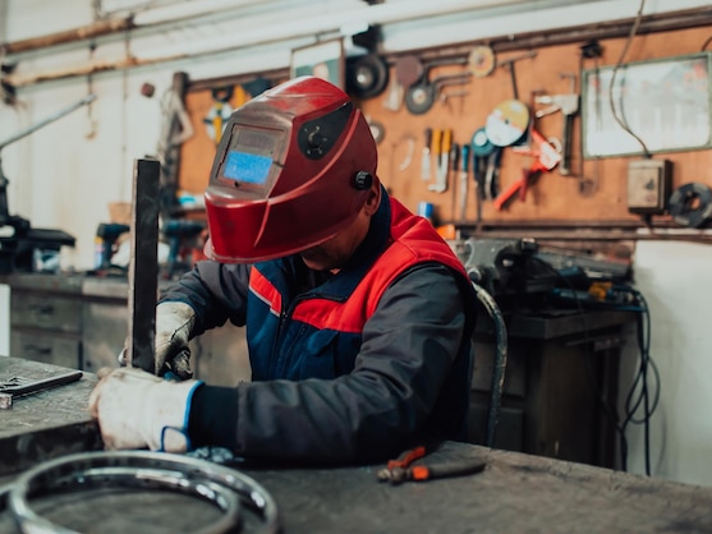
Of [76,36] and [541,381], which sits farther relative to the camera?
[76,36]

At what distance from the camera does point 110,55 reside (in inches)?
166

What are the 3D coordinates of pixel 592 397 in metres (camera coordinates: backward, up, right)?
(-2.55, -0.43, 0.78)

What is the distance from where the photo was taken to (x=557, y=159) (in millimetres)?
2714

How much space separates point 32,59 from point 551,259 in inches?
141

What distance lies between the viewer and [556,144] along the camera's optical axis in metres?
2.73

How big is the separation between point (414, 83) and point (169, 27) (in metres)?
1.59

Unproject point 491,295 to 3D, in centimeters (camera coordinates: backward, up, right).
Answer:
(-207, -8, 36)

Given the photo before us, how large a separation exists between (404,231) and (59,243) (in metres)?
2.56

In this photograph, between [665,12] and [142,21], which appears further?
[142,21]

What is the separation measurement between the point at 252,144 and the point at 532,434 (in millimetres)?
1352

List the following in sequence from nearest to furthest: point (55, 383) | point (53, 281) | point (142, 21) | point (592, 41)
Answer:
1. point (55, 383)
2. point (592, 41)
3. point (53, 281)
4. point (142, 21)

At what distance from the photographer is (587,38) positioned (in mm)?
2663

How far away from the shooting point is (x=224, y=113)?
11.9ft

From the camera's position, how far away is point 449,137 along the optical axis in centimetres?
294

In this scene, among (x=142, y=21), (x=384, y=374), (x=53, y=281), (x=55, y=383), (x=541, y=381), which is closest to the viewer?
(x=384, y=374)

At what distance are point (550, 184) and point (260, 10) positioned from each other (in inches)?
66.3

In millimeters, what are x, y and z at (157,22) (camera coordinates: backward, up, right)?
(-3848, 1209, -978)

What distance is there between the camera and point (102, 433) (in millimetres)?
1067

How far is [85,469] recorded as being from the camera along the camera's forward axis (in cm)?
93

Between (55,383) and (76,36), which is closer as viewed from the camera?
(55,383)

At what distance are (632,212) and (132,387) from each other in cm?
197

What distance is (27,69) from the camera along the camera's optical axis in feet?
15.5
